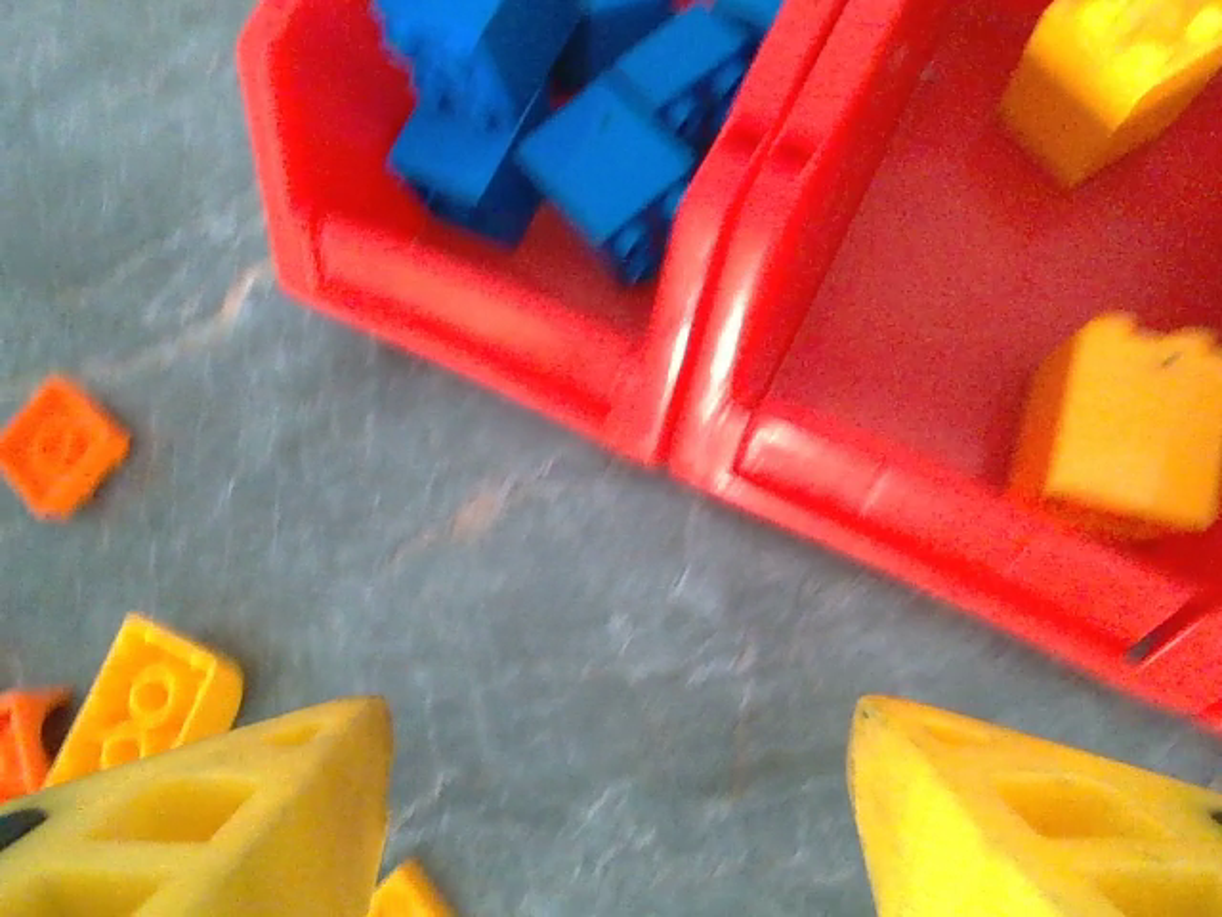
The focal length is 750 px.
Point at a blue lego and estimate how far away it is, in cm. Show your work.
Location: (613, 170)
Edge pixels: (570, 223), (668, 133)
Size in pixels = sqrt((668 - 570)^2 + (223 - 133)^2) = 133 px
True size: about 3.4 cm
Depth = focal length * true size / size in pixels = 750 * 3.4 / 133 = 19.2 cm
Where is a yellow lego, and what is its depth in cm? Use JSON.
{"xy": [1110, 71], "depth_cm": 17.2}
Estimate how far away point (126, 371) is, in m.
0.246
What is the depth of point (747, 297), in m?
0.142
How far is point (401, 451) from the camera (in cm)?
22.3
